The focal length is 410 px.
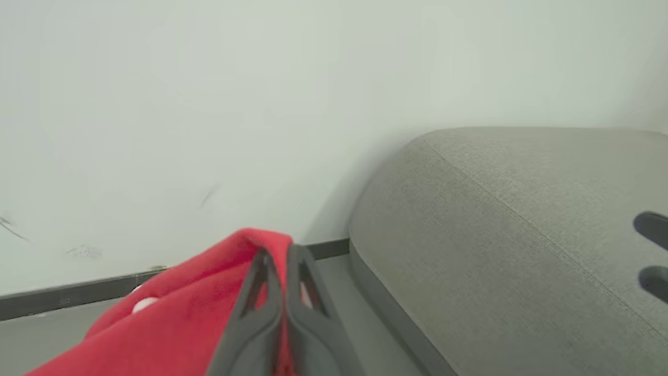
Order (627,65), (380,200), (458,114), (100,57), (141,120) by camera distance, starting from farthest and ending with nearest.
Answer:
(627,65)
(458,114)
(380,200)
(141,120)
(100,57)

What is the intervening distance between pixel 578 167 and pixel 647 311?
0.242 meters

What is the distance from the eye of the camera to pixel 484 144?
615 millimetres

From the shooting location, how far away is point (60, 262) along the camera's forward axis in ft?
1.679

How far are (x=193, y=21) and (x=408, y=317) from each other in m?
0.501

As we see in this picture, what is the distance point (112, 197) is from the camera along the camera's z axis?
49.5 cm

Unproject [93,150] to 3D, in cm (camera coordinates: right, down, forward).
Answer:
(-27.5, -4.3, 44.5)

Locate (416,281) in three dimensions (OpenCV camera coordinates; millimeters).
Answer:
(118, 135, 605)

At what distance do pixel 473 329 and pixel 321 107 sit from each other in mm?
354

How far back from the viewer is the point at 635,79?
104.2cm

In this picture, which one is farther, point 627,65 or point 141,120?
point 627,65

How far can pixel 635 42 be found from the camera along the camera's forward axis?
927 mm

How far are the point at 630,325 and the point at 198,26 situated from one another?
53.1 centimetres

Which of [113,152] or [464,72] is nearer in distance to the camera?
[113,152]

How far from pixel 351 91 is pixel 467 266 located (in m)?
0.282

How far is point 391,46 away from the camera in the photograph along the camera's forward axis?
58.0 centimetres

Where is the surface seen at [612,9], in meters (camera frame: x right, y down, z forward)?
(0.509, -0.326, 0.800)

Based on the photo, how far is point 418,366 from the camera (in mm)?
693

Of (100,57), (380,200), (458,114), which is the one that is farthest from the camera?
(458,114)

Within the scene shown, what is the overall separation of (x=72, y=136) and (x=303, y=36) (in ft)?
0.949

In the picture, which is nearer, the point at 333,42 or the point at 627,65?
the point at 333,42

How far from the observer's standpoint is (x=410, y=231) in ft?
1.999

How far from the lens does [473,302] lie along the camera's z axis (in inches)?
21.04
